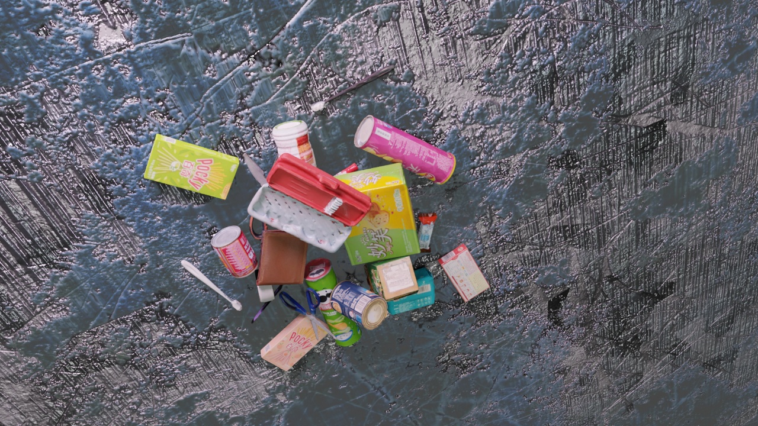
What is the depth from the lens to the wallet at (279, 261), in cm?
115.2
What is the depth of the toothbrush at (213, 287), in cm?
118.5
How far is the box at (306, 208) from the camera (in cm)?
104.6
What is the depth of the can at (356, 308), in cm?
118.9
